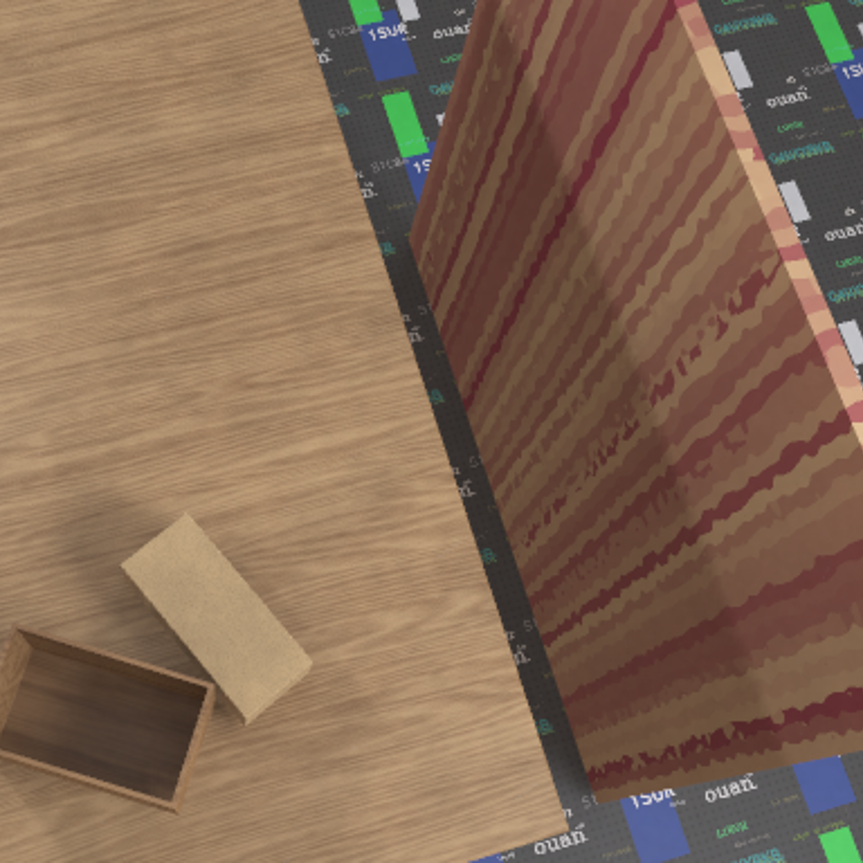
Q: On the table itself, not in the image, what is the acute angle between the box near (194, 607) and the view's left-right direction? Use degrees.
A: 48°.
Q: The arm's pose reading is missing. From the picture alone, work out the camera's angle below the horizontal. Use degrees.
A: 70°.
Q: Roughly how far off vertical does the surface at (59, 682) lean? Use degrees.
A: 90°.
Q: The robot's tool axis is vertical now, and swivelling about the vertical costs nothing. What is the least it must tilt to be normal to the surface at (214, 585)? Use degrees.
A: 0°.
